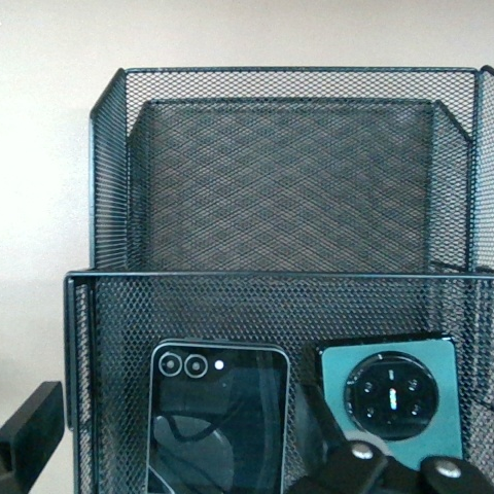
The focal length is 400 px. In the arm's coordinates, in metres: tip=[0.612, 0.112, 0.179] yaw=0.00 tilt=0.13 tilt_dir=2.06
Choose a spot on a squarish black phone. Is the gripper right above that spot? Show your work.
Squarish black phone: pixel (217, 417)
Spot straight below the gripper: (193, 362)
Offset right in the image ≈ 0.013 m
Offset up in the image ≈ -0.030 m
Image right, in the arm's axes = (cos(yaw), sin(yaw)) = (cos(0.00), sin(0.00)) = (1.000, 0.000)
Image up, in the arm's axes = (-sin(yaw), cos(yaw)) = (0.000, 1.000)
Move = offset right × image right + offset up × image up = 0.013 × (1.000, 0.000) + (-0.030) × (0.000, 1.000) = (0.013, -0.030) m
Goal = tip + move = (0.612, 0.112) + (0.013, -0.030) = (0.625, 0.082) m
Distance to move = √(0.013² + (-0.030)²) = 0.033 m
Lined up (within 0.02 m)? 0.033 ≥ 0.02, so no
